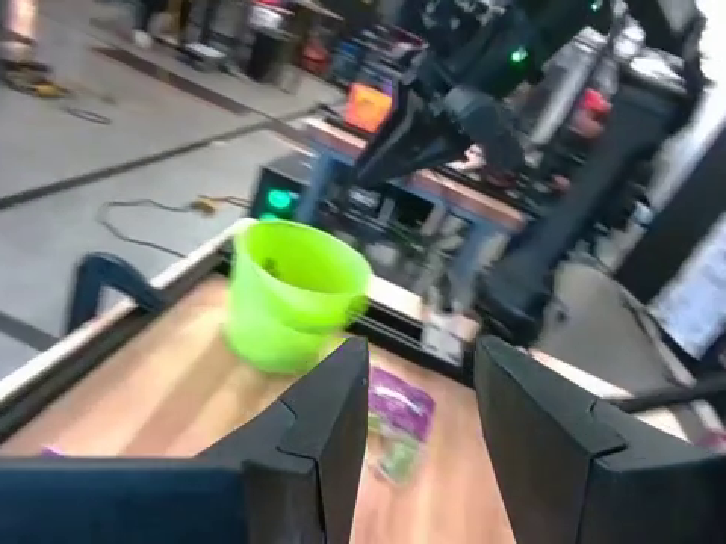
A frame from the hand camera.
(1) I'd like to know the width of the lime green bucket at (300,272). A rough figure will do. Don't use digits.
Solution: fourteen centimetres
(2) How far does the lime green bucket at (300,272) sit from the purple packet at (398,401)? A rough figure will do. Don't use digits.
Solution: nineteen centimetres
